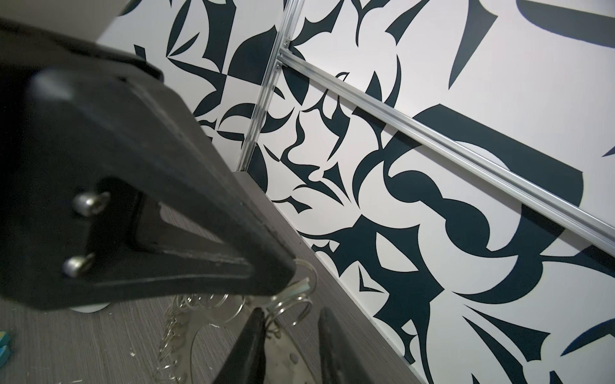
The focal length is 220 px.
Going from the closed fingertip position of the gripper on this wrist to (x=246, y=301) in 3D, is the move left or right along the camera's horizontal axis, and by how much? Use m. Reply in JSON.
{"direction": "left", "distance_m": 0.060}

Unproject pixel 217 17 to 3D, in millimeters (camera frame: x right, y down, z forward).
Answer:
(-193, -424, 549)

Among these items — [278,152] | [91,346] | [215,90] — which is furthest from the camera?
[278,152]

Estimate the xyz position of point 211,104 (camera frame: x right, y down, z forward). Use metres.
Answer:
(-0.256, -0.262, 0.667)

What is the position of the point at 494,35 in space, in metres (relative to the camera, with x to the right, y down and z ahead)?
(0.347, -0.258, 0.373)

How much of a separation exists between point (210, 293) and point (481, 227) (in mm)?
515

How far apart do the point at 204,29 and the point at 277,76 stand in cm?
24.9

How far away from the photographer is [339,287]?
57.9 centimetres

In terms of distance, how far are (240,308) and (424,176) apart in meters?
0.438

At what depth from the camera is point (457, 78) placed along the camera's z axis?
1.350ft

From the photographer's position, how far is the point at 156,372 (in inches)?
11.92

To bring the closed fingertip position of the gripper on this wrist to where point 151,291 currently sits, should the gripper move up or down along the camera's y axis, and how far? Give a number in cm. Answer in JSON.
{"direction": "up", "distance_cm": 1.9}

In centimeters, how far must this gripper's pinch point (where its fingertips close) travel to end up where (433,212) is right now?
47.8

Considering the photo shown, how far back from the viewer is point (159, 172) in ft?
0.189

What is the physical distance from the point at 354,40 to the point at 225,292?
63.2 cm

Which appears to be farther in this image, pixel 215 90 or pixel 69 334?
pixel 215 90

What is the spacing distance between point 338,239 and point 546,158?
0.434 meters

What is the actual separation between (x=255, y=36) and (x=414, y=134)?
518 millimetres

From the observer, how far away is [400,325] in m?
0.525

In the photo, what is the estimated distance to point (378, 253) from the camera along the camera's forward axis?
0.552 m

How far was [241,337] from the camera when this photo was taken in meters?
0.074

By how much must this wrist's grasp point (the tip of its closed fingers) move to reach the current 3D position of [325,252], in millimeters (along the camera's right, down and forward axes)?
(97, 118, 567)

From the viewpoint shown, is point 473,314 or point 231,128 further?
point 231,128

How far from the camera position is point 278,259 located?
0.078m

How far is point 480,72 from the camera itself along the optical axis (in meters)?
0.389

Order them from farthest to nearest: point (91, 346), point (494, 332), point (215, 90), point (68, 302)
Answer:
1. point (215, 90)
2. point (494, 332)
3. point (91, 346)
4. point (68, 302)

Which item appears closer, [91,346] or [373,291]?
[91,346]
